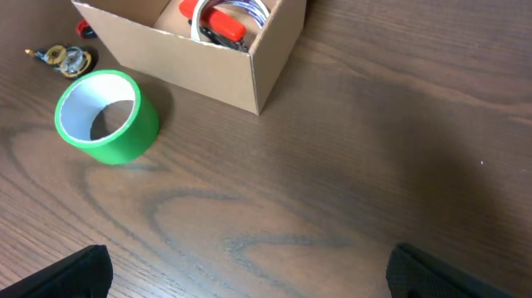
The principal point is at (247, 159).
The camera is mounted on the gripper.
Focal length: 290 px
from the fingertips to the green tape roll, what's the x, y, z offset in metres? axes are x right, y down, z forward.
-0.158, -0.114, 0.223
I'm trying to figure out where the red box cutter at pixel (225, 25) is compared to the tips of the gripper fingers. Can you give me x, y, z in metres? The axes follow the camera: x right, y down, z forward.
-0.024, -0.182, 0.222
